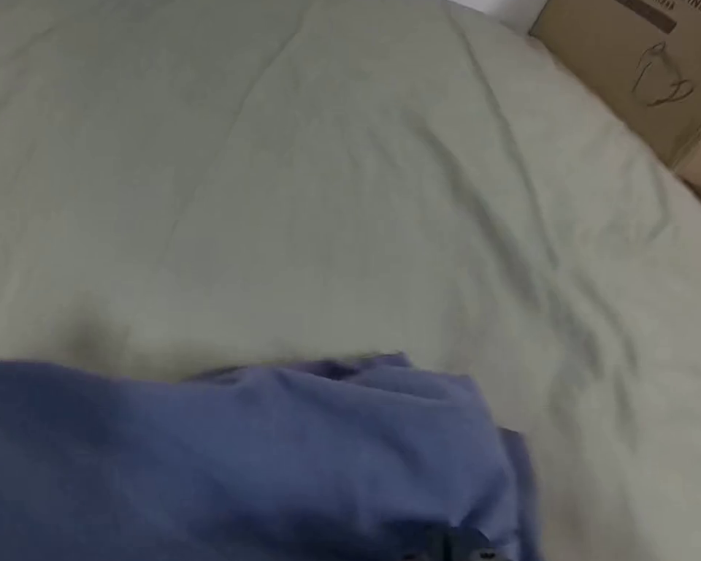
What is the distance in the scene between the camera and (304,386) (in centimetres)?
13.5

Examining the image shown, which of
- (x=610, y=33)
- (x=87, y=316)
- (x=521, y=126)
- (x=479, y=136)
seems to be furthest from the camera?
(x=610, y=33)

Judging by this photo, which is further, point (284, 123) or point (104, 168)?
point (284, 123)

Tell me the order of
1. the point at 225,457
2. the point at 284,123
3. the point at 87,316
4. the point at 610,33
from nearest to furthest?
the point at 225,457, the point at 87,316, the point at 284,123, the point at 610,33

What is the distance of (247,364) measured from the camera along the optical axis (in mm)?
152

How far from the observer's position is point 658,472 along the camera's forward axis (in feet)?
0.52

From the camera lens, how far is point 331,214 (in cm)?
21.7

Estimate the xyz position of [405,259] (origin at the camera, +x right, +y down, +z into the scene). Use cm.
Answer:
(2.7, -1.1, 20.8)

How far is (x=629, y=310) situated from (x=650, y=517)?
14.7 centimetres

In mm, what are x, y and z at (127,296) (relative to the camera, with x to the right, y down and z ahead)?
(-92, 3, 160)

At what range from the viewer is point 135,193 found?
0.20 m

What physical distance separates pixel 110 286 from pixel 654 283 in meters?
0.36

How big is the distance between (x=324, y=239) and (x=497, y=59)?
1.691ft

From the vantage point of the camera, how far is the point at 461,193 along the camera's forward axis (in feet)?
0.86

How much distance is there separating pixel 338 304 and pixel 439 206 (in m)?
0.10

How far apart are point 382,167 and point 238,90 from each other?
4.96 inches

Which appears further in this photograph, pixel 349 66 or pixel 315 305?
pixel 349 66

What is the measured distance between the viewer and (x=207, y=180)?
213mm

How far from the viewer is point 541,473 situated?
0.484 ft

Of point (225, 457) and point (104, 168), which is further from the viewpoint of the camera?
point (104, 168)

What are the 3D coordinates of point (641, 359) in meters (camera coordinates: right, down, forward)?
(0.179, 0.044, 0.210)

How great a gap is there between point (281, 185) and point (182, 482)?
0.15 meters

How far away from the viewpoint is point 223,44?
13.32 inches
